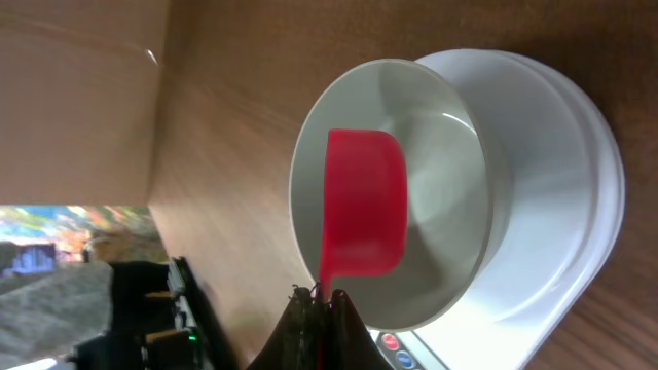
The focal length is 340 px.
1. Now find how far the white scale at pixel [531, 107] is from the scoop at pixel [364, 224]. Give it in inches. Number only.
3.7
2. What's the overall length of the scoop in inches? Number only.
2.1
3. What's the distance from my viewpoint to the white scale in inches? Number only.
5.5
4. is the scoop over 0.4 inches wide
Yes.
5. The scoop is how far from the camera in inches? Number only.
4.2
